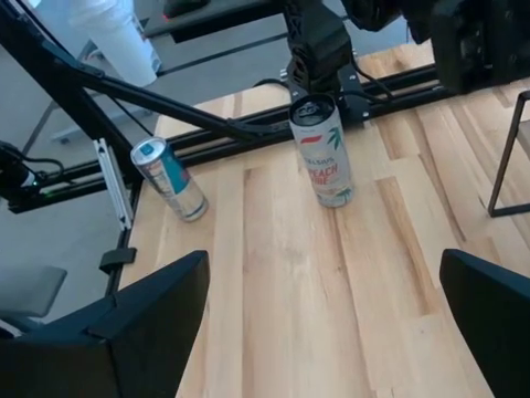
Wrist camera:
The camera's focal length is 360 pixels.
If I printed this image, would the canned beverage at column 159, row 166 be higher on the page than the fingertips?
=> Yes.
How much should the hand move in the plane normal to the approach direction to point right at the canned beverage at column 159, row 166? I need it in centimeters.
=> Shift 19.0 centimeters to the left and 6.8 centimeters down.
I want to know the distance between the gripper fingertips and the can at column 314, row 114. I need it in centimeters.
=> Around 31.2 centimeters to the can at column 314, row 114.
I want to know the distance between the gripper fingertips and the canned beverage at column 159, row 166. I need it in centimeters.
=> Around 41.6 centimeters to the canned beverage at column 159, row 166.
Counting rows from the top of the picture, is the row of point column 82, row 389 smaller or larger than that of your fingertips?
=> The row number is larger for point column 82, row 389.
